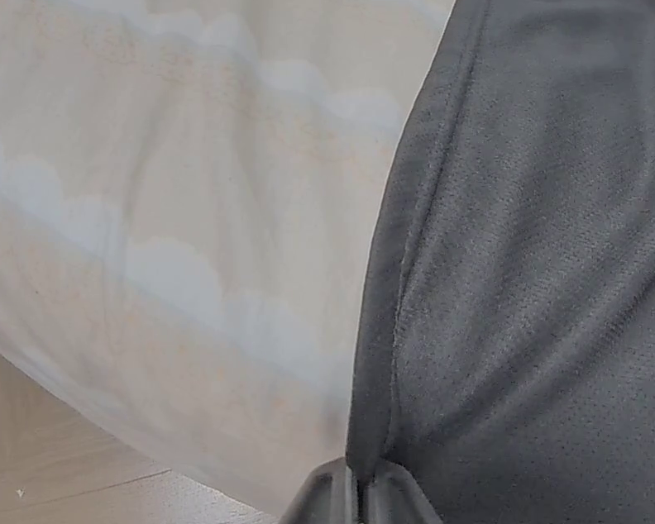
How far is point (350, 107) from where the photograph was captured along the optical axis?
0.13m

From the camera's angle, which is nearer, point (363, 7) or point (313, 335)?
point (313, 335)

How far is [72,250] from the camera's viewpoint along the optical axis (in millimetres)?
109

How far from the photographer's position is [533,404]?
100mm

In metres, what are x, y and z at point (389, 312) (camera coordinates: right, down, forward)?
(0.015, 0.013, 0.105)

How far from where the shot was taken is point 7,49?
0.13 m

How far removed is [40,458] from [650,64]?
66.6cm

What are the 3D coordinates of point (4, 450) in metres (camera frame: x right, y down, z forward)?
(-0.399, 0.232, 0.436)

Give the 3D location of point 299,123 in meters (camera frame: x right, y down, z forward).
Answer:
(-0.009, -0.042, 0.127)

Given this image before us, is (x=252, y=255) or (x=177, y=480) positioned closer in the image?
(x=252, y=255)

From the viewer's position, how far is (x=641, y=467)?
0.10 metres

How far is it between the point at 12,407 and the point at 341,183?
0.56 metres

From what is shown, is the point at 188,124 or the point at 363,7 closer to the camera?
the point at 188,124

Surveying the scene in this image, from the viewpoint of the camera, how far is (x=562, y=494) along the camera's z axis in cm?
9.9

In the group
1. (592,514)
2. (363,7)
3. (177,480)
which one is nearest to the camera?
(592,514)

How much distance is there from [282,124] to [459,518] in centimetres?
12.3

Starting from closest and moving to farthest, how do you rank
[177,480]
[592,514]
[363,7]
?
1. [592,514]
2. [363,7]
3. [177,480]

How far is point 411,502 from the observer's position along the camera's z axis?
7.3cm

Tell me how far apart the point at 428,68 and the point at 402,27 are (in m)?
0.03

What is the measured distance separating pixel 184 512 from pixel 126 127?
47.4cm

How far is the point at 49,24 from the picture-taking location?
0.446 feet

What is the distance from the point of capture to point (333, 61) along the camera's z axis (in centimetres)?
14.2

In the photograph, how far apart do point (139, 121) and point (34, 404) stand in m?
0.51
